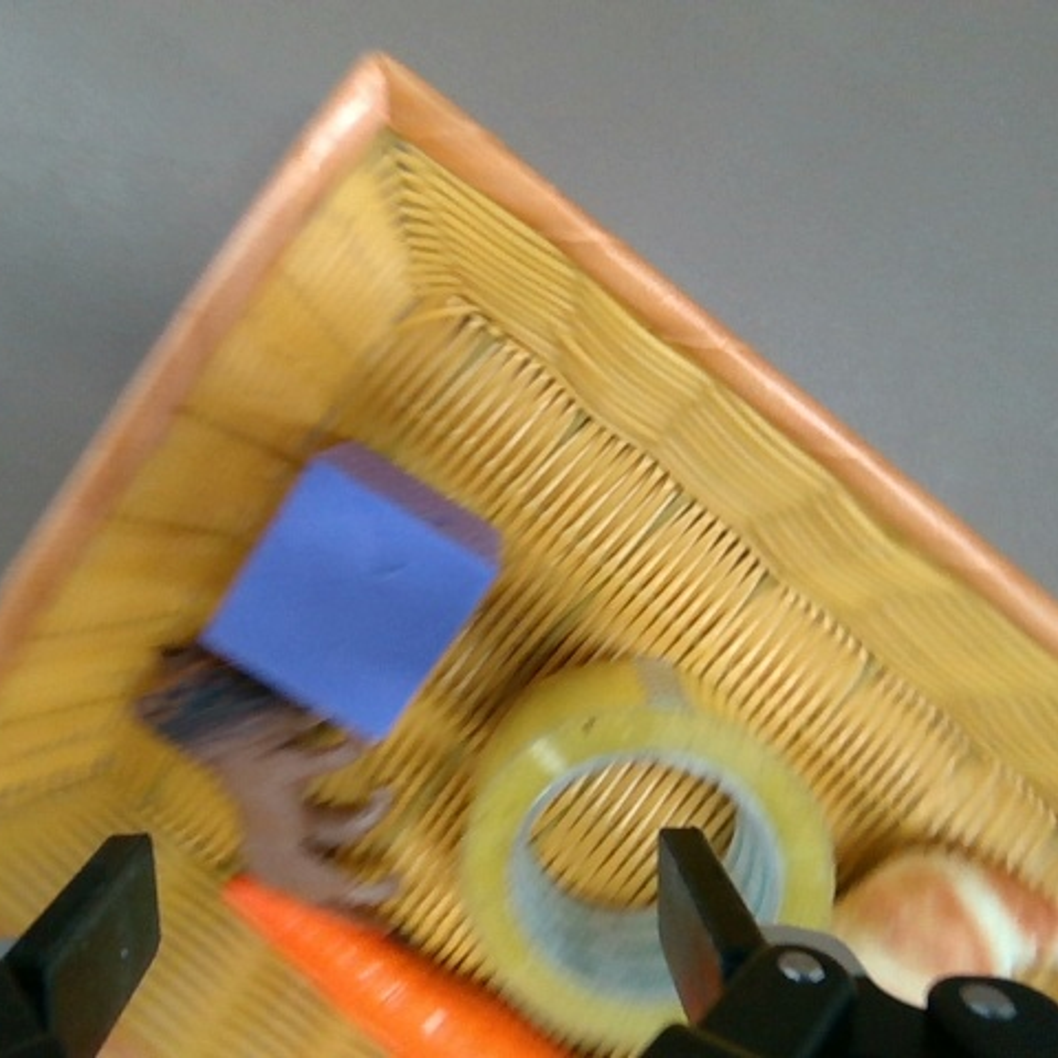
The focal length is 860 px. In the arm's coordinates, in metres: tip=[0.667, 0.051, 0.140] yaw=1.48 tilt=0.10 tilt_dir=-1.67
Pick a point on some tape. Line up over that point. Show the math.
Tape: at (580, 964)
Spot straight below the gripper: (470, 659)
Gap right in the picture: about 0.037 m
Gap up in the picture: about -0.093 m
Picture right, in the arm's axes = (cos(yaw), sin(yaw)) = (cos(1.48), sin(1.48)) = (0.091, 0.996)
Picture up, in the arm's axes = (-sin(yaw), cos(yaw)) = (-0.996, 0.091)
Move = gap right * picture right + gap up * picture up = 0.037 * (0.091, 0.996) + (-0.093) * (-0.996, 0.091) = (0.096, 0.028) m
New position = tip + move = (0.667, 0.051) + (0.096, 0.028) = (0.763, 0.079) m
Distance to move = sqrt(0.096^2 + 0.028^2) = 0.100 m
Lined up before the move (within 0.02 m)? 0.100 >= 0.02, so no
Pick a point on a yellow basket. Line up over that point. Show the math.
Yellow basket: at (408, 298)
Spot straight below the gripper: (470, 659)
Gap right in the picture: about -0.016 m
Gap up in the picture: about 0.120 m
Picture right, in the arm's axes = (cos(yaw), sin(yaw)) = (cos(1.48), sin(1.48)) = (0.091, 0.996)
Picture up, in the arm's axes = (-sin(yaw), cos(yaw)) = (-0.996, 0.091)
Move = gap right * picture right + gap up * picture up = -0.016 * (0.091, 0.996) + 0.120 * (-0.996, 0.091) = (-0.121, -0.005) m
New position = tip + move = (0.667, 0.051) + (-0.121, -0.005) = (0.546, 0.046) m
Distance to move = sqrt((-0.121)^2 + (-0.005)^2) = 0.121 m
Lined up before the move (within 0.02 m)? 0.121 >= 0.02, so no
